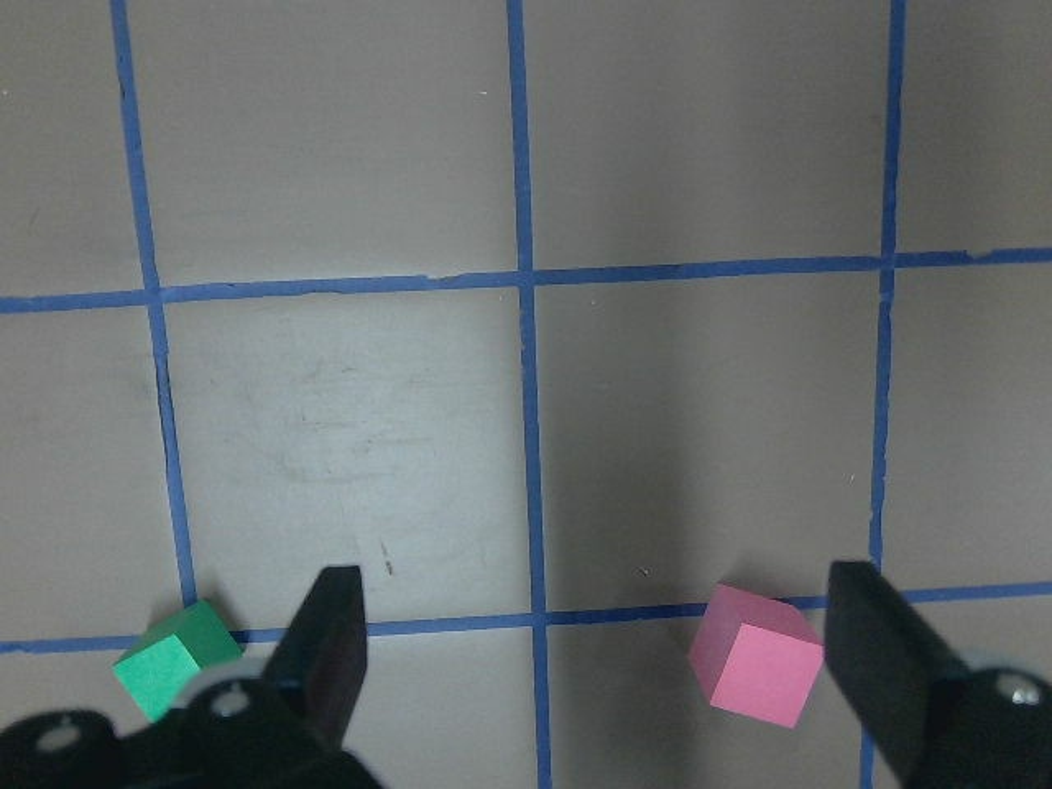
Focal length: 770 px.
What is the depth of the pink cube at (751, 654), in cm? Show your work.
Physical size ≈ 8.2 cm
Endpoints: (695, 636), (815, 676)
Size in pixels = √((815 - 695)² + (676 - 636)²) = 126 px
Distance from the camera = focal length · physical size / size in pixels = 770 · 8.2 / 126 = 50.1 cm
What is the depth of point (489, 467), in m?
0.52
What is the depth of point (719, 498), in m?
0.53
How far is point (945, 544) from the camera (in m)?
0.55
